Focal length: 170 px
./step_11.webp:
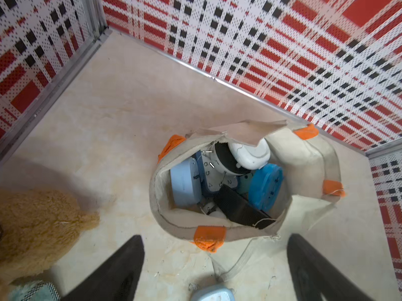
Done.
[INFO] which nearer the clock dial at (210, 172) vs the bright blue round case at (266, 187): The bright blue round case
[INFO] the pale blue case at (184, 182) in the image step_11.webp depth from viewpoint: 32.5 cm
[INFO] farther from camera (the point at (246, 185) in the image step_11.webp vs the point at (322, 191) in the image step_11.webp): The point at (246, 185) in the image step_11.webp
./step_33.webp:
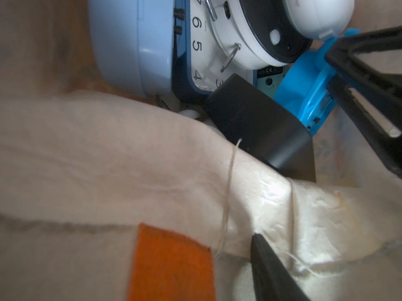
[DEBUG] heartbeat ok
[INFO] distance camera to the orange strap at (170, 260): 7.1 cm
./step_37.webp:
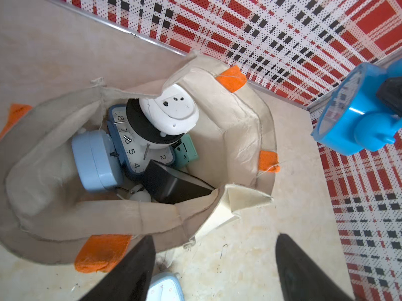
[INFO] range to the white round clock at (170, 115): 28.8 cm
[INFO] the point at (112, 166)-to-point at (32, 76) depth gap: 9.0 cm
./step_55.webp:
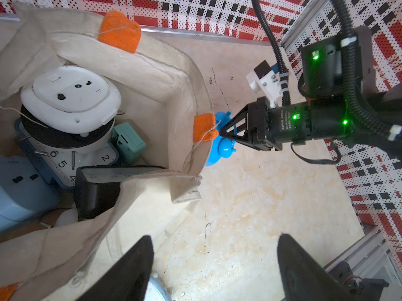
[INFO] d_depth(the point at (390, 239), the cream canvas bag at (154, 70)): 24.8 cm
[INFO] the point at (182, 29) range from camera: 56.5 cm
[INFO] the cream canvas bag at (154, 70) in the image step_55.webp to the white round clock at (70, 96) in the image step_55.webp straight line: 11.7 cm
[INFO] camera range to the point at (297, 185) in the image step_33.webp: 10.4 cm
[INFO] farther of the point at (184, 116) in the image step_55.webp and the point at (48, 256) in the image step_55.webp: The point at (184, 116) in the image step_55.webp
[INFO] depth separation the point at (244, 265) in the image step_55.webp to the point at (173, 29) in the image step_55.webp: 17.5 cm
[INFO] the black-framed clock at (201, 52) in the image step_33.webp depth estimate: 18.1 cm
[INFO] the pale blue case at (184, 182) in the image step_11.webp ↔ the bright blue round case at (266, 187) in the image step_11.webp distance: 17.4 cm
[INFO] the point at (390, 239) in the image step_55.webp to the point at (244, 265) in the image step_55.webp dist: 52.2 cm
